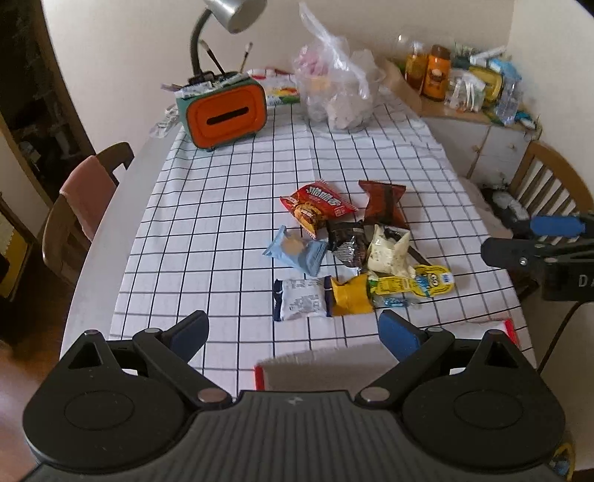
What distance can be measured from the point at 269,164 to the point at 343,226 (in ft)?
0.799

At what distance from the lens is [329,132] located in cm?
64.1

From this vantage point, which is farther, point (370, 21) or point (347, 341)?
point (370, 21)

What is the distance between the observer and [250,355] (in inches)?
13.46

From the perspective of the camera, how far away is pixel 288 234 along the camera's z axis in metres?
0.436

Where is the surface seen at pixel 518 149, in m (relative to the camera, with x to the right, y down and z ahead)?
(0.851, -0.372, 0.747)

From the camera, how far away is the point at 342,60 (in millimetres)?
456

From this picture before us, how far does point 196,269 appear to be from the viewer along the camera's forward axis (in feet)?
1.389

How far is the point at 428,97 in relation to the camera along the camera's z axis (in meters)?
0.735

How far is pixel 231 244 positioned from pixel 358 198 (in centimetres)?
24.5

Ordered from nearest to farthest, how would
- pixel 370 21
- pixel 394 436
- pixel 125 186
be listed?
pixel 394 436 → pixel 125 186 → pixel 370 21

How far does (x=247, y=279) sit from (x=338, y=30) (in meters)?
0.877

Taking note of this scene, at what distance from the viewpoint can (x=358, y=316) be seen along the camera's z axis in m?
0.369

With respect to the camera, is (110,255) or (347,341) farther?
(110,255)

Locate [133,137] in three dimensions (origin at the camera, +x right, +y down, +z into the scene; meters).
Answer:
(-0.689, -0.470, 0.980)

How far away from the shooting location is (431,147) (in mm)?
602

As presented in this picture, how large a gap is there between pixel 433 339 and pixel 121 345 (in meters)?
0.114

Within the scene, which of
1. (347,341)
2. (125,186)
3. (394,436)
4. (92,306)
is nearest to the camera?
(394,436)

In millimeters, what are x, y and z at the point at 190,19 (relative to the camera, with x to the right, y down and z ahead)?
(-344, -761, 641)

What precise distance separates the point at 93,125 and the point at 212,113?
2.669 ft

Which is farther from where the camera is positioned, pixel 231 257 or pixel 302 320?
pixel 231 257

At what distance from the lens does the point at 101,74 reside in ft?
2.362

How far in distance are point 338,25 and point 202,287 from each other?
91.5 centimetres
